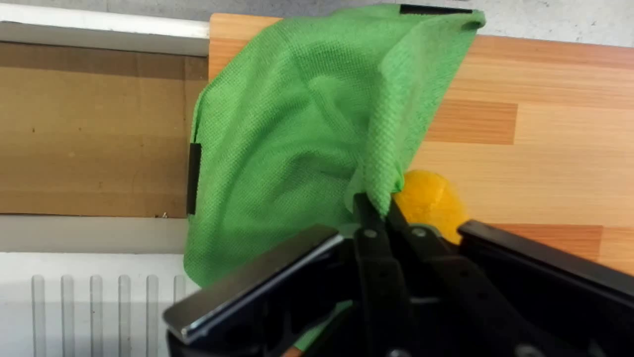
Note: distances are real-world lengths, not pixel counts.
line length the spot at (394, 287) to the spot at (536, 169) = 25 centimeters
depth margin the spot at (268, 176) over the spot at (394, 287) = 10 centimeters
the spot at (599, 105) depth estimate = 29 centimeters
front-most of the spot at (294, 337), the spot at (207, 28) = The spot at (294, 337)
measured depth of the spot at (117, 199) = 35 centimeters
